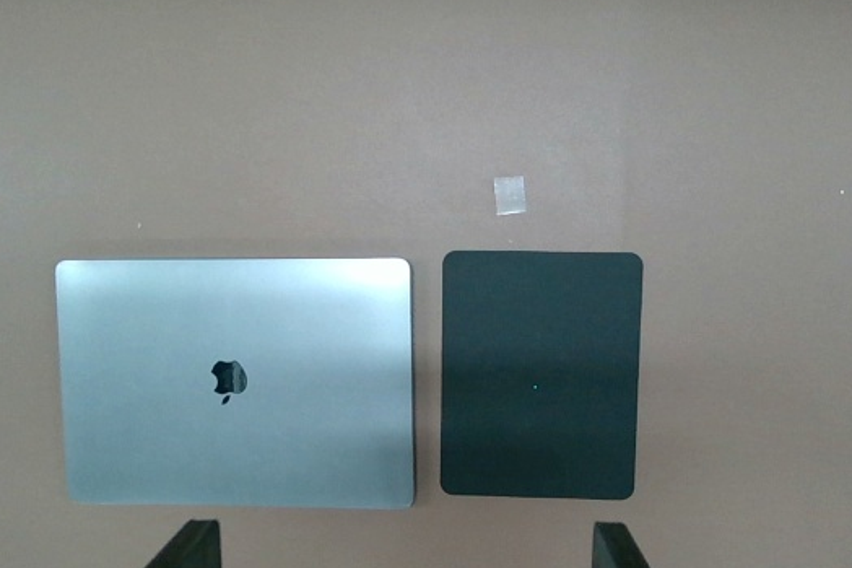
1. Sweeping left in the camera image, does the gripper travel away from or toward the Apple logo at (231, 373)?
toward
2. To crop this photo so the small pale tape square at (509, 189) stays in but the Apple logo at (231, 373) is cut off, which side should I trim from, right or left?
left
